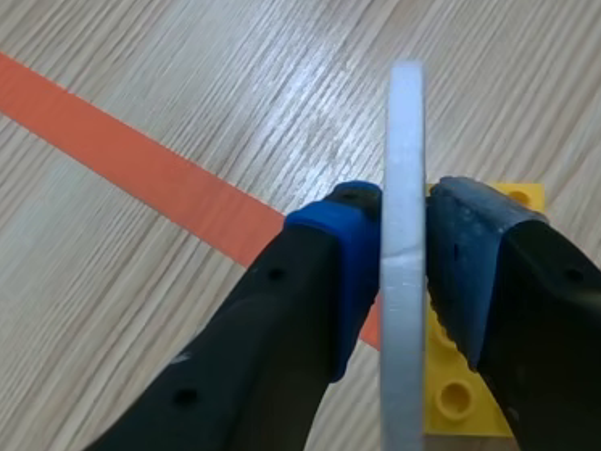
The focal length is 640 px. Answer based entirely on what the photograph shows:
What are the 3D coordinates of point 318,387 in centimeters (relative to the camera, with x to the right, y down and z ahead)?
(0.3, 2.4, 9.7)

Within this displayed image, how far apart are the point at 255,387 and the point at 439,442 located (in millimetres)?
122

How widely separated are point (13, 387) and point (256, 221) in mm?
97

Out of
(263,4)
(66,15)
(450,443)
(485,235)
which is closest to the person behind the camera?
(485,235)

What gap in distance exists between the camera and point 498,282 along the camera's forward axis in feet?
0.310

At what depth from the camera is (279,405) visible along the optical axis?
3.02 inches

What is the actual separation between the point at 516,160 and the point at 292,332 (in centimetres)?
13.3

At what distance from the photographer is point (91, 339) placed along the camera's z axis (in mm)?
216

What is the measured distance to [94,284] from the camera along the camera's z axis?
0.726 feet

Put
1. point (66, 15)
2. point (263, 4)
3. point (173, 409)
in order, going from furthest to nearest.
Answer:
1. point (66, 15)
2. point (263, 4)
3. point (173, 409)

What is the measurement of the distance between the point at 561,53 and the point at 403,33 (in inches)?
2.10

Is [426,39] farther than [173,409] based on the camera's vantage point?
Yes

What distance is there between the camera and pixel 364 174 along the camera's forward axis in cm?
20.3

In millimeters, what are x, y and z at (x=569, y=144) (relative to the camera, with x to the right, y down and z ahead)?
(82, -25, 185)

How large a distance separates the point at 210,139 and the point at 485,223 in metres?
0.144

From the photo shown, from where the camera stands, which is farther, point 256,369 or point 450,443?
point 450,443

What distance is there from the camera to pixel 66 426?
0.687 ft

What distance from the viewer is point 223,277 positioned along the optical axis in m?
0.207

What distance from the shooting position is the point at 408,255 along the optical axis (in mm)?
90

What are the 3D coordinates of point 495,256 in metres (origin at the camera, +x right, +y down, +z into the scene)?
(0.030, 0.005, 0.094)

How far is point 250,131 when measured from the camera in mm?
220

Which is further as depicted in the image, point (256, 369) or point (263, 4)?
point (263, 4)

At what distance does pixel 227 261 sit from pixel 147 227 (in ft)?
0.109
